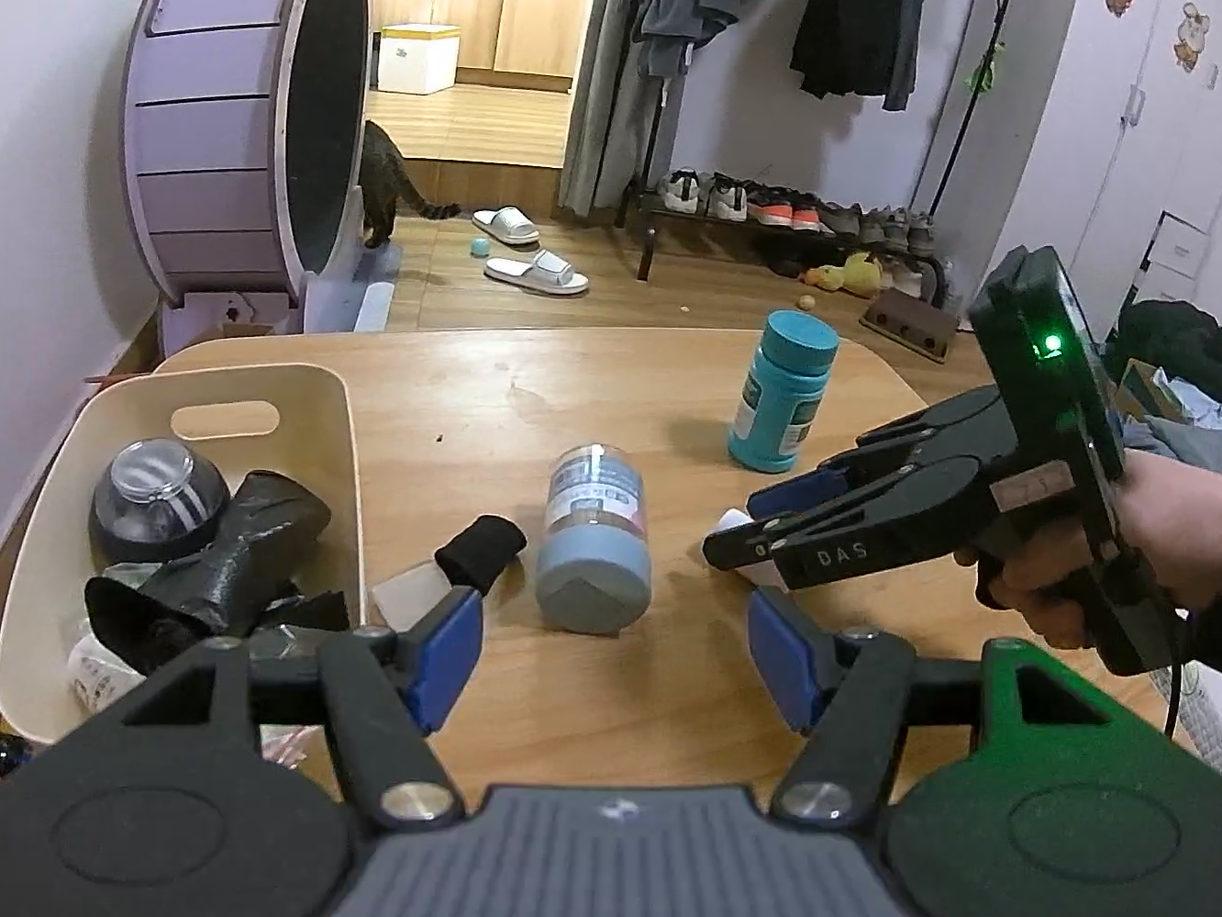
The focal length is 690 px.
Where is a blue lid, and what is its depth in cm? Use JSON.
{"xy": [801, 343], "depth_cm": 36.6}
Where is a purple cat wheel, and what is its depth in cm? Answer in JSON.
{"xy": [250, 40], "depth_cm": 77.4}
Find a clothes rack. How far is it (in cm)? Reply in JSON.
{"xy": [980, 86], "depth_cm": 176.2}
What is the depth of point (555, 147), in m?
2.255
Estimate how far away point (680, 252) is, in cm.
206.0
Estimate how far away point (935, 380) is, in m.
1.742
